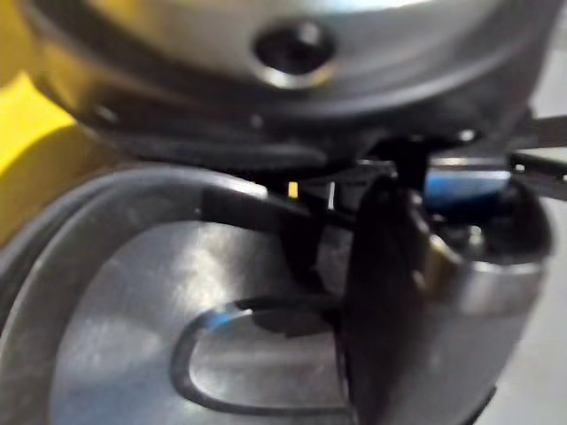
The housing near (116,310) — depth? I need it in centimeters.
8.4 cm.
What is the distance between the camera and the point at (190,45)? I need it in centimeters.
4.1 cm.
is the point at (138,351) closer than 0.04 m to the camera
No.
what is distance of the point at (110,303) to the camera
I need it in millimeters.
83 mm.
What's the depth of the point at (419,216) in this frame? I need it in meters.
0.046 m.
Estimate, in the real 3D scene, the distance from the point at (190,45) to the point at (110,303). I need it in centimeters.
7.9 cm.
